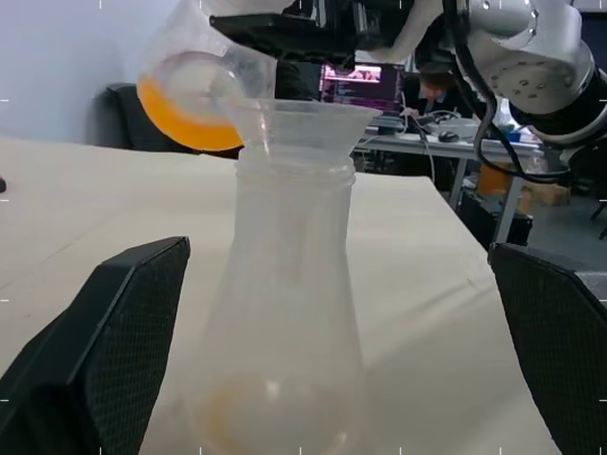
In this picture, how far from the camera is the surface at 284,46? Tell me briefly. 9.2 inches from the camera.
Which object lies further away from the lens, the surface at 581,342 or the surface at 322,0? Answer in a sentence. The surface at 322,0 is farther.
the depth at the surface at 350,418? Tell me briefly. About 8.8 inches from the camera.
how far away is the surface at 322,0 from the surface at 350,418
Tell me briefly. Roughly 8.7 inches in a straight line.
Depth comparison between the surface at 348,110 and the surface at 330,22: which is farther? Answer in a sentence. The surface at 330,22 is deeper.
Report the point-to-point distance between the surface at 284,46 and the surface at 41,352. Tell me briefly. Looks like 8.2 inches.
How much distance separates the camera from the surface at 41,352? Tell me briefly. 2.3 inches from the camera.
